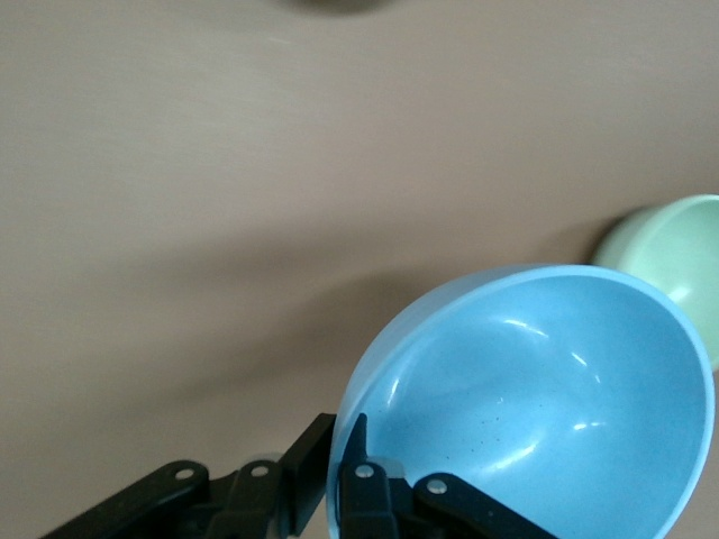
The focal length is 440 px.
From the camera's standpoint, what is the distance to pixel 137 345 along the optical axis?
26.7cm

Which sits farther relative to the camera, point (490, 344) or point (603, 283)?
point (490, 344)

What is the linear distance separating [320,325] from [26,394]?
0.179 meters

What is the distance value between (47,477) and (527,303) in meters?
0.302

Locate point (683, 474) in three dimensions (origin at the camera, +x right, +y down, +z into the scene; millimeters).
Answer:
(108, 68, 146)

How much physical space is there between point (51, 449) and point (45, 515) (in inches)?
1.83

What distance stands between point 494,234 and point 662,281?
5.87 inches

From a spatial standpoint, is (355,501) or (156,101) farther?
(156,101)

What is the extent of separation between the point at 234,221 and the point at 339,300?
0.085 meters

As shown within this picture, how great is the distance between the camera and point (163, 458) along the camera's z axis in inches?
11.23

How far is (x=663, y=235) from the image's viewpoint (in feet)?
1.064

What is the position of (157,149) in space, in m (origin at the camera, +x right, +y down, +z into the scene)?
(-0.119, -0.072, 0.250)

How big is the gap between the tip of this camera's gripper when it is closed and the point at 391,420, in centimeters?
2.2

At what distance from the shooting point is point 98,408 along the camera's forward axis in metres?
0.267

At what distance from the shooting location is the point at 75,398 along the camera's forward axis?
0.862 ft

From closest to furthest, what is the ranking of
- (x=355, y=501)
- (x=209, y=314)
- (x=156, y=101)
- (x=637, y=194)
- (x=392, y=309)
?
(x=355, y=501)
(x=156, y=101)
(x=209, y=314)
(x=392, y=309)
(x=637, y=194)

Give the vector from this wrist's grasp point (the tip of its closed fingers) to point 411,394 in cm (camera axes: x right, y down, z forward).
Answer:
(2.9, -1.6, 0.3)

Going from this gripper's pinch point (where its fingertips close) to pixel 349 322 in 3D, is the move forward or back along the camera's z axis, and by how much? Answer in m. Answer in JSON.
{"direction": "forward", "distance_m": 0.135}

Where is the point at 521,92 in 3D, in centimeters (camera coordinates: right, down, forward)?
(10.8, -12.4, 29.4)

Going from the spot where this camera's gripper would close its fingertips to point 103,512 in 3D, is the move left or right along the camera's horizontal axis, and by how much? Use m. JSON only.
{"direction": "left", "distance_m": 0.049}

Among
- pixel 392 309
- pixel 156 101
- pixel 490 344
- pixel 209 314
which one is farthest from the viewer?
pixel 392 309

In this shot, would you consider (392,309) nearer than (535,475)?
No

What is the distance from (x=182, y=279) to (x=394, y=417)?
167mm

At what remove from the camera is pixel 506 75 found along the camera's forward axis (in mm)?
289

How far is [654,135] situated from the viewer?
326 millimetres

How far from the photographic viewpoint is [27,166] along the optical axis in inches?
9.30

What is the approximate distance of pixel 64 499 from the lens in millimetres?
274
